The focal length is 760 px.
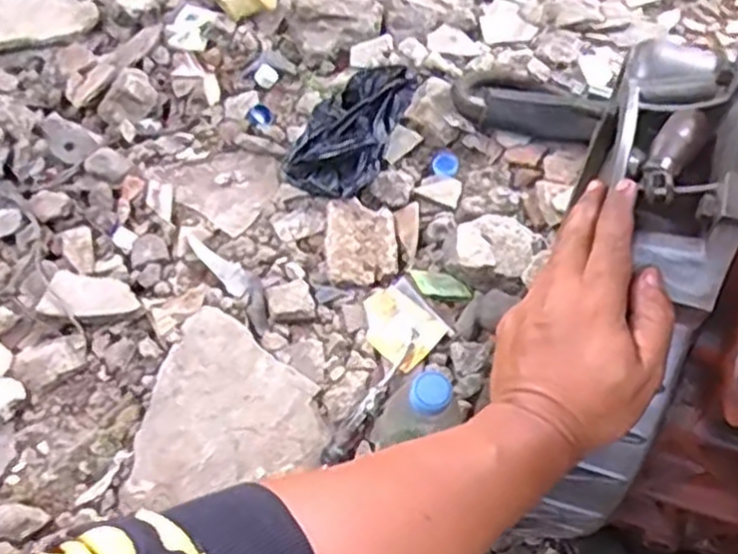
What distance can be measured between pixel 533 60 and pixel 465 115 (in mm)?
156

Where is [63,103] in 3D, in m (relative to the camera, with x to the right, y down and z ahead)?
(-0.409, -0.233, 1.081)

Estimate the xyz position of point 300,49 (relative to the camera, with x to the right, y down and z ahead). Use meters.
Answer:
(-0.095, -0.325, 1.113)

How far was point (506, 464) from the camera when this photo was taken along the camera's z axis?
333 mm

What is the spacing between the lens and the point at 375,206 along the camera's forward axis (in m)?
0.972

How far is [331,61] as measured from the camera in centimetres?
110.9

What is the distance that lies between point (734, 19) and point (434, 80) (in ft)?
1.549

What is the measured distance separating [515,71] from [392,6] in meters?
0.220

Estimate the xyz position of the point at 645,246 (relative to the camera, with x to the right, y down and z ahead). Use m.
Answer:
(0.152, -0.017, 0.405)

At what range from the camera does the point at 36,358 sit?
87.1cm

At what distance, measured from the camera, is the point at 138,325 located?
2.987 ft

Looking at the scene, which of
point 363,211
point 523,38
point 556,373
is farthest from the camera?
point 523,38

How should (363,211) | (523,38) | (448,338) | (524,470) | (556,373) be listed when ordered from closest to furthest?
(524,470) < (556,373) < (448,338) < (363,211) < (523,38)

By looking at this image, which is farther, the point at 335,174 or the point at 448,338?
the point at 335,174

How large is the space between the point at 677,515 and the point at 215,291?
0.585 m

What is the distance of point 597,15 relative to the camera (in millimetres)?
1123

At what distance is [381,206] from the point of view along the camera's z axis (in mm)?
971

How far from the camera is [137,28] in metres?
1.157

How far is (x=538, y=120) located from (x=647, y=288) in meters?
0.630

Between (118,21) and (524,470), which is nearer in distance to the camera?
(524,470)

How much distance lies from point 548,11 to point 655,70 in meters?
0.668

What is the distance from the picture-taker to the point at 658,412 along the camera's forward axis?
426 mm

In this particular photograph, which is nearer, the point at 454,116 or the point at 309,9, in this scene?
the point at 454,116
